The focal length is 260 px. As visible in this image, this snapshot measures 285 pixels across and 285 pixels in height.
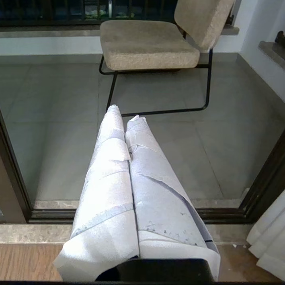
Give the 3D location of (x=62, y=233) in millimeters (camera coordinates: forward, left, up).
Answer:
(995, 320, -366)

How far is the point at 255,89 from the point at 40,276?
1803mm

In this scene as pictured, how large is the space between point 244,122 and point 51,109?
47.74 inches

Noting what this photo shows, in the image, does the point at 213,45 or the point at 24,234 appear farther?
the point at 213,45

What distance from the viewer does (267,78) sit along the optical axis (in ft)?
6.34

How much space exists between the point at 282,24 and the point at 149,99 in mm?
999

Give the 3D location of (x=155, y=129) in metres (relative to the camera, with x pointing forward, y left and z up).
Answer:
(1.585, -0.072, 0.076)

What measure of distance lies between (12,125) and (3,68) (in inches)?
29.91

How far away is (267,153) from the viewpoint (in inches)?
59.33

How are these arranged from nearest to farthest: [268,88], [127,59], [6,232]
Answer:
[6,232] < [127,59] < [268,88]

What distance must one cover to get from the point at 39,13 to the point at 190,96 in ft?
4.51

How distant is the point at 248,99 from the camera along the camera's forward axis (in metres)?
1.87

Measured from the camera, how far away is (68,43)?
2.10 meters

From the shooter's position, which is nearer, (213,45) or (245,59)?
(213,45)

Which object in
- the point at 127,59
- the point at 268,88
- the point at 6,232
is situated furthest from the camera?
the point at 268,88

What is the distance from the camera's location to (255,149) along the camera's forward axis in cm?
152.2

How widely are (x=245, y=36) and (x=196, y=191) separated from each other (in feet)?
4.97

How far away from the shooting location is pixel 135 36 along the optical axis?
162.3 centimetres

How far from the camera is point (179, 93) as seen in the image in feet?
6.17

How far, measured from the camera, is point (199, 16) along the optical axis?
60.94 inches

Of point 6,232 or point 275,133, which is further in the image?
point 275,133

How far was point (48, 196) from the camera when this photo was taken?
3.853 feet

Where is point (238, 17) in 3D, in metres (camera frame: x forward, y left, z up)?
(2.143, -0.722, 0.955)
